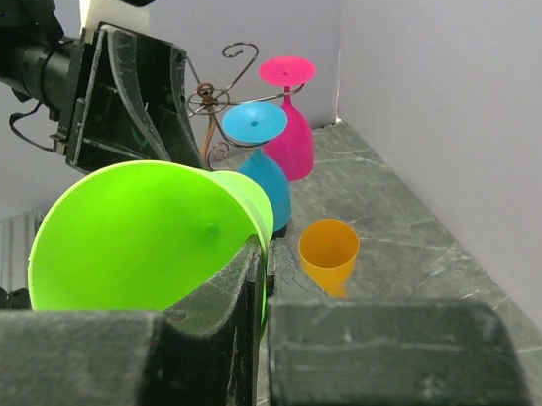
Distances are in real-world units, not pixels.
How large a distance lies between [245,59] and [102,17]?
22.03 inches

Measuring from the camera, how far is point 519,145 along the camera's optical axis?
20.30 inches

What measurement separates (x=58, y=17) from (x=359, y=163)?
2.037 ft

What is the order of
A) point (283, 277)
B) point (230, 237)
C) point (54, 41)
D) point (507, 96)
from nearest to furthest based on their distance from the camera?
1. point (283, 277)
2. point (230, 237)
3. point (54, 41)
4. point (507, 96)

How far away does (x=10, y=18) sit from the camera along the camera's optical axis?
0.28 m

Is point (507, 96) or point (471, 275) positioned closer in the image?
point (507, 96)

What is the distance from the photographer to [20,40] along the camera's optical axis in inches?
11.54

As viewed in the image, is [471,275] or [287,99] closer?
[287,99]

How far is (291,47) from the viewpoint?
2.653 feet

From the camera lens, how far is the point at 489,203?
23.97 inches

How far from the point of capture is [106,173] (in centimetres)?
14.1

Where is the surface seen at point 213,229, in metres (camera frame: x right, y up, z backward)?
(-0.028, -0.013, -0.193)

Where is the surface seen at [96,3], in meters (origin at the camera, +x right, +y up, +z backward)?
(-0.112, 0.128, -0.249)

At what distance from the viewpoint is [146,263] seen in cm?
17.5

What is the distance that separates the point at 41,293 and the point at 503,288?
709 mm

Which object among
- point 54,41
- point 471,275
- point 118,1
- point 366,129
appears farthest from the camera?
point 366,129

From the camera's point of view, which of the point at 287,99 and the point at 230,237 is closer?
the point at 230,237

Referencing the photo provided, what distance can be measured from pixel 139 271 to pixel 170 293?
0.060 feet

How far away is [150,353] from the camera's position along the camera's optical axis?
0.03 metres

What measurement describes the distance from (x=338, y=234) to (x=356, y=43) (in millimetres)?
447

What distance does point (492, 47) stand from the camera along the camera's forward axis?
0.50 meters

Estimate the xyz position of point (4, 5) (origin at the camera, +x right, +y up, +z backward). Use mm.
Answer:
(-189, 140, -277)

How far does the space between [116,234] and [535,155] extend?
0.54 metres
